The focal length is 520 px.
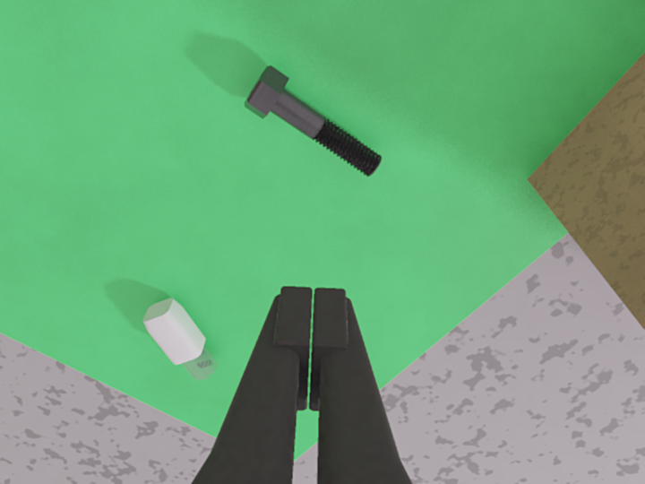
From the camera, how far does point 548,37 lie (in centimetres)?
18.1

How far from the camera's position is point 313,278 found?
0.235m

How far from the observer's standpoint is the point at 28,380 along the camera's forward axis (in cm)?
27.2

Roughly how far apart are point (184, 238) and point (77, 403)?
12.8cm

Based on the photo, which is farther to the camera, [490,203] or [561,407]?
[561,407]

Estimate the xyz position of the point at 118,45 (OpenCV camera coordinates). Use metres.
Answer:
(-0.072, -0.070, 0.184)

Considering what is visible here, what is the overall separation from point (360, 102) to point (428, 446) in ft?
0.666

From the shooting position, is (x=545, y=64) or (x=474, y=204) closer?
(x=545, y=64)

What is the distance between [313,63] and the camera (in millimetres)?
186

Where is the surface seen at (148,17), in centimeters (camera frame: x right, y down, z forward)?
(-6.0, -7.8, 17.9)

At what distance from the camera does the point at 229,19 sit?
0.588ft

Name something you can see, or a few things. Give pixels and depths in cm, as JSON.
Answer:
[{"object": "plug", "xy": [179, 338], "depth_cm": 23.6}, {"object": "bolt", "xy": [308, 120], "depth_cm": 18.5}]

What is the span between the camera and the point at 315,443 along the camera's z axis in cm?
29.6

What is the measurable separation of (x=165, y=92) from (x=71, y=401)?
18.4cm

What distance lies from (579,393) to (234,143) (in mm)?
218

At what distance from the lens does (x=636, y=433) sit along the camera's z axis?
28.8 cm

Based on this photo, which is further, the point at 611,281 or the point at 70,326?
the point at 70,326

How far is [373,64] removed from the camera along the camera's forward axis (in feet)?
0.611
